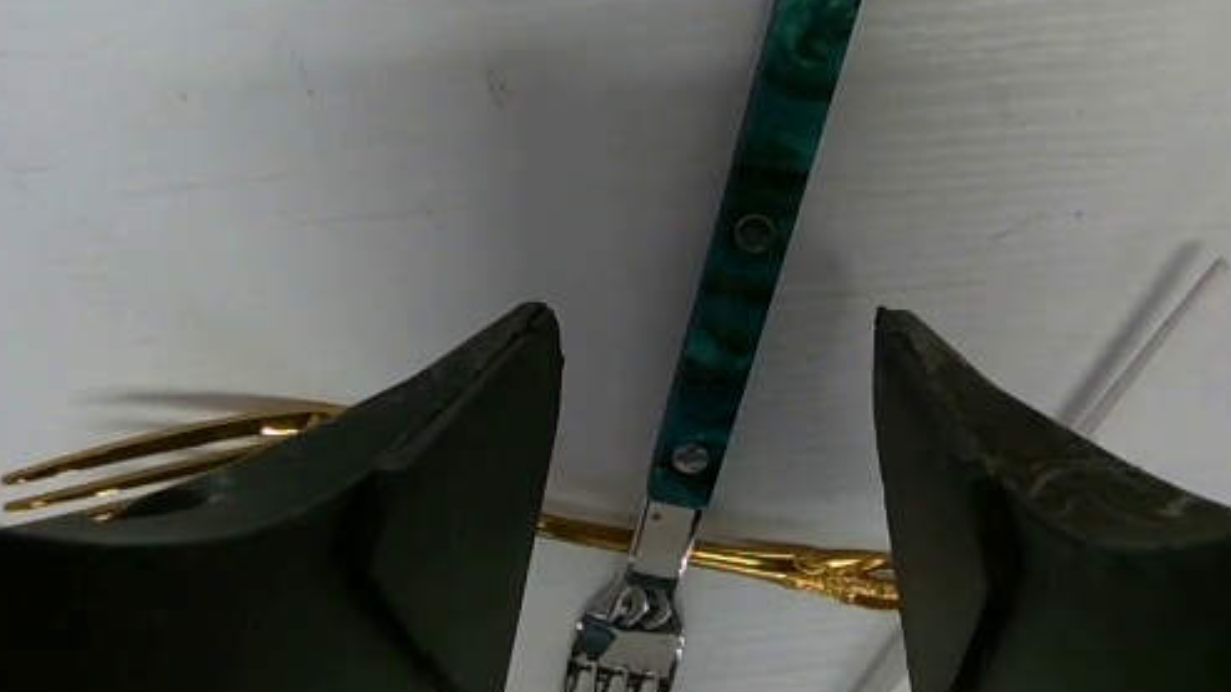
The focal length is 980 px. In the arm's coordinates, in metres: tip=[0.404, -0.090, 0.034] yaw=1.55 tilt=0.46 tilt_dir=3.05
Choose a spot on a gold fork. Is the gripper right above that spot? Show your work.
Gold fork: at (188, 438)
Spot straight below the gripper: (713, 286)
Error right in the image ≈ -0.100 m
Error up in the image ≈ -0.037 m
Image right, in the arm's axes = (cos(yaw), sin(yaw)) = (cos(1.55), sin(1.55)) = (0.021, 1.000)
Image up, in the arm's axes = (-sin(yaw), cos(yaw)) = (-1.000, 0.021)
Move = error right × image right + error up × image up = -0.100 × (0.021, 1.000) + (-0.037) × (-1.000, 0.021) = (0.035, -0.101) m
Target = tip + move = (0.404, -0.090) + (0.035, -0.101) = (0.439, -0.191) m
Length of the move = √(0.035² + (-0.101)²) = 0.107 m
Lined up (within 0.02 m)? 0.107 ≥ 0.02, so no
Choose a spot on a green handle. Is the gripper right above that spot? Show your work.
Green handle: at (762, 211)
Spot straight below the gripper: (713, 286)
Error right in the image ≈ 0.008 m
Error up in the image ≈ 0.013 m
Image right, in the arm's axes = (cos(yaw), sin(yaw)) = (cos(1.55), sin(1.55)) = (0.021, 1.000)
Image up, in the arm's axes = (-sin(yaw), cos(yaw)) = (-1.000, 0.021)
Move = error right × image right + error up × image up = 0.008 × (0.021, 1.000) + 0.013 × (-1.000, 0.021) = (-0.013, 0.008) m
Target = tip + move = (0.404, -0.090) + (-0.013, 0.008) = (0.391, -0.082) m
Length of the move = √((-0.013)² + 0.008²) = 0.015 m
Lined up (within 0.02 m)? 0.015 < 0.02, so yes
